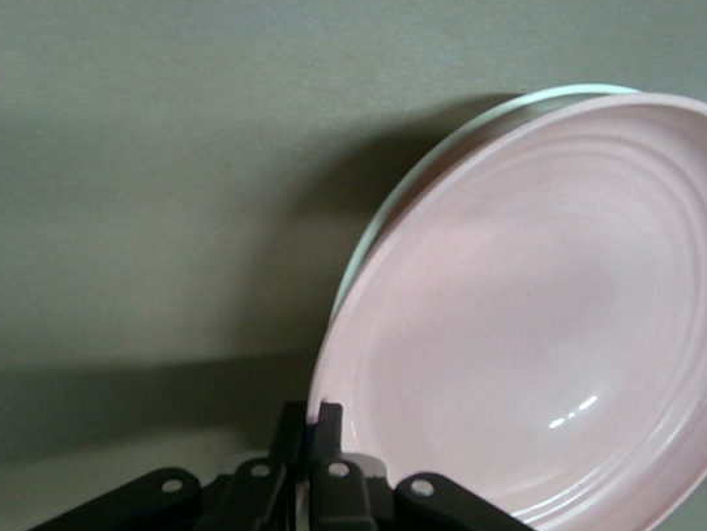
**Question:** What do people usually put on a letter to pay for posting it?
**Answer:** A postage stamp

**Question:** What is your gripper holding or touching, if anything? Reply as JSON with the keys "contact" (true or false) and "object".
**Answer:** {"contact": true, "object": "pink plate"}

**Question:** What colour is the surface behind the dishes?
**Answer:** The surface is a dull greyish green.

**Question:** Between pixel <245, 132> and pixel <515, 470>, what's closest to the camera?
**Answer:** pixel <245, 132>

**Question:** What is the depth value of the pink plate at <548, 333>, in millimetres? Digits only.
**Answer:** 199

**Question:** Depth to pixel <389, 419>, please. Measure in millimetres. Digits only.
**Answer:** 182

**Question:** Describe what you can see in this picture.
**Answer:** A black gripper is at the rim of a shiny pink plate, with a pale green dish behind it and a plain greyish surface in shadow.

